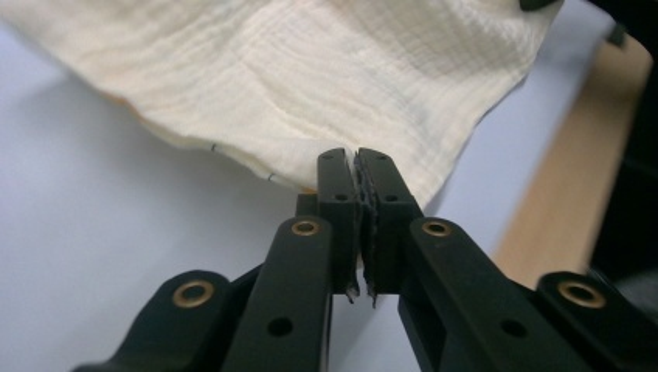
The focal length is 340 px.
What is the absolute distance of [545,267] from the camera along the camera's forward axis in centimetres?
16.2

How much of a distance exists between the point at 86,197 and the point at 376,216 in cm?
11.8

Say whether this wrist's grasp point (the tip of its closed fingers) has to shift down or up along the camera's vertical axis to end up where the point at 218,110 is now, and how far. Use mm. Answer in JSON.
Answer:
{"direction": "up", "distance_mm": 35}

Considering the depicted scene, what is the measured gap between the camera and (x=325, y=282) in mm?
61

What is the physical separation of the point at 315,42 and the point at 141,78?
0.092m

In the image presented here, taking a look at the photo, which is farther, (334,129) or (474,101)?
(474,101)

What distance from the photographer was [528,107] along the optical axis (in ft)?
0.739

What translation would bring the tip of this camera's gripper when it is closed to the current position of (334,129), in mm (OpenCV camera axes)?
(-7, -30, 53)

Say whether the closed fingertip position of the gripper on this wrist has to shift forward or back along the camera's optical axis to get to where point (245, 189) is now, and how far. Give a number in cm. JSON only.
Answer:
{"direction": "forward", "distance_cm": 3.7}

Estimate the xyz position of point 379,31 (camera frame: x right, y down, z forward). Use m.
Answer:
(0.030, -0.092, 0.200)

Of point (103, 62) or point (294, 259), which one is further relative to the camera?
point (103, 62)

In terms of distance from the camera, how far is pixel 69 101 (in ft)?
0.505

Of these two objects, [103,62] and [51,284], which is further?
[103,62]

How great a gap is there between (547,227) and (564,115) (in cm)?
10.1

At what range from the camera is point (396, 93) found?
189 millimetres

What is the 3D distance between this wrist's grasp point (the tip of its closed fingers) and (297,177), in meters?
0.024

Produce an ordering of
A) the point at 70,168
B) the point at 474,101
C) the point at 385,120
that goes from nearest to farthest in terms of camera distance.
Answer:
the point at 70,168 → the point at 385,120 → the point at 474,101

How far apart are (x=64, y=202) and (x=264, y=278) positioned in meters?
0.115

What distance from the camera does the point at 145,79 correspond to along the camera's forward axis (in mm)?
146

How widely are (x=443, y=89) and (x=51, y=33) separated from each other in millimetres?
198

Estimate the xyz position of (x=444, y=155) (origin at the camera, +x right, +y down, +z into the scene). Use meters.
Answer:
(0.061, -0.016, 0.177)

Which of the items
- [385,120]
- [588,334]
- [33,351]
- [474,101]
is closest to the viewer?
[588,334]

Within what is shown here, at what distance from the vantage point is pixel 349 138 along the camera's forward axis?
0.538 ft

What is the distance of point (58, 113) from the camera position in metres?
0.149

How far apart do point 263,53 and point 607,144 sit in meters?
0.231

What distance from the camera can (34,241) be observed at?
121mm

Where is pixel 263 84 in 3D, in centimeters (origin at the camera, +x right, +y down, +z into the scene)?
(-3.3, -5.1, 16.8)
